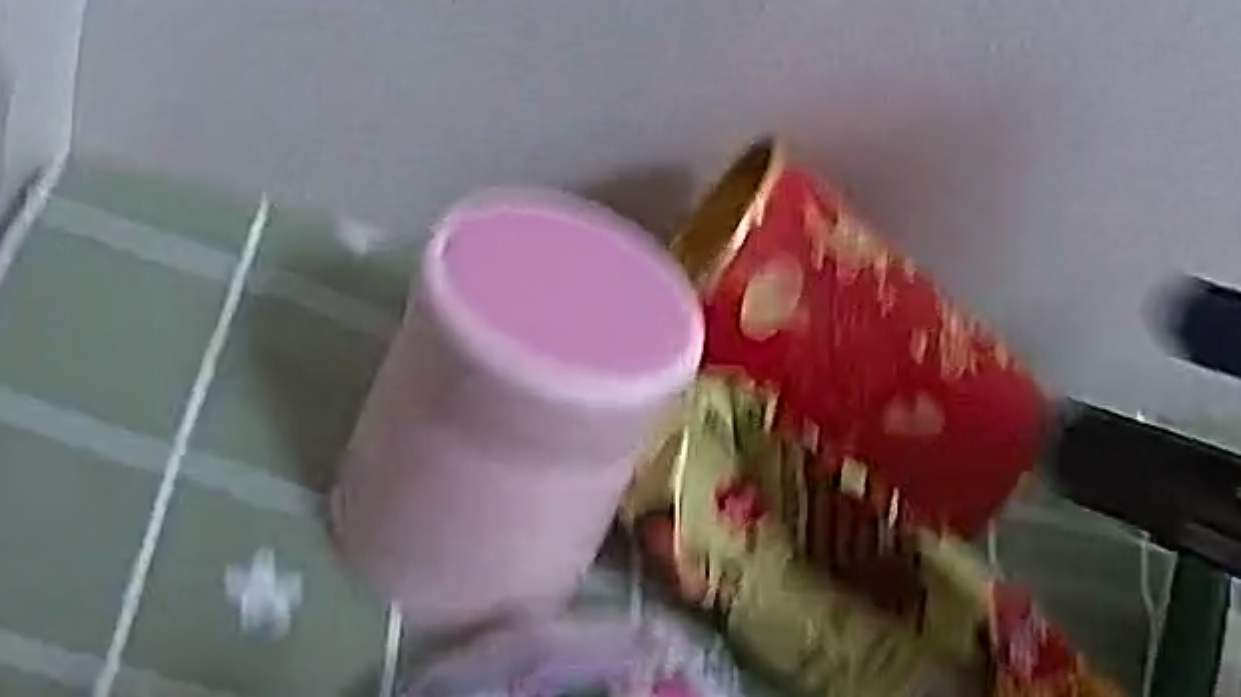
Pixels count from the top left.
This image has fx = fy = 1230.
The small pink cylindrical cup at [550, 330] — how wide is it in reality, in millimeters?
For the small pink cylindrical cup at [550, 330], the width is 46 millimeters.
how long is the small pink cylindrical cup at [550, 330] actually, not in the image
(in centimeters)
From one end to the other, the small pink cylindrical cup at [550, 330] is roughly 8.3 centimeters.
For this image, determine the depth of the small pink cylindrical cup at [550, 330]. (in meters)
The small pink cylindrical cup at [550, 330] has a depth from the camera of 0.202 meters.
